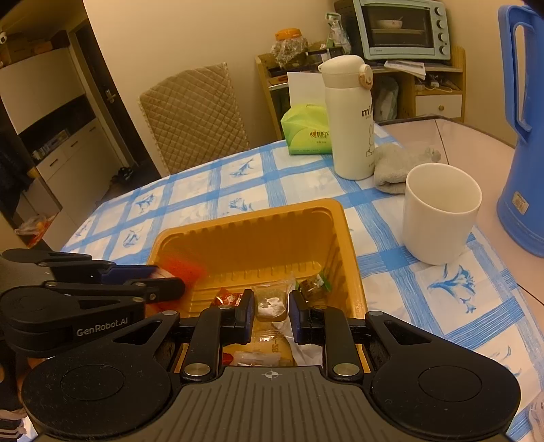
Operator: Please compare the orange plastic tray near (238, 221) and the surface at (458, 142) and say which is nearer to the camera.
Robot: the orange plastic tray near (238, 221)
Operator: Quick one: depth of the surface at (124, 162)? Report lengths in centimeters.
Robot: 280.1 centimeters
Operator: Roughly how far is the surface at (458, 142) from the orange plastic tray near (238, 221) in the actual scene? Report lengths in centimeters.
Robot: 47.3 centimeters
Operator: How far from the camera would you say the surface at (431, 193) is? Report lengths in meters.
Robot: 0.241 meters
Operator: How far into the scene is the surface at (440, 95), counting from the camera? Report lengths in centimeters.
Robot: 79.0 centimeters
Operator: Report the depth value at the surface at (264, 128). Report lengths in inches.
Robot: 50.4 inches
